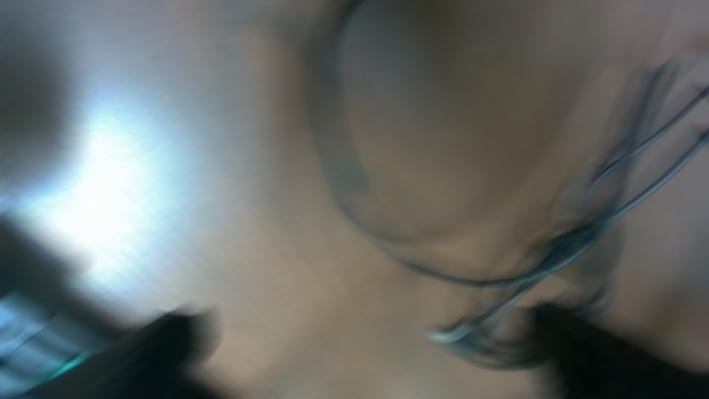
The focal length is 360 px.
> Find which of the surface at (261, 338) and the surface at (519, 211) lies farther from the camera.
the surface at (519, 211)
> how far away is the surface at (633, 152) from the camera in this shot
31.3 cm
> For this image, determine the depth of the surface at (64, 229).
18.9 cm
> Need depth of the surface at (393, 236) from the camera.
26.1 cm
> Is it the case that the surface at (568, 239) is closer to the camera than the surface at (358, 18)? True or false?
false
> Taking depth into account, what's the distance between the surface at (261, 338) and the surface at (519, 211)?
22.2 cm
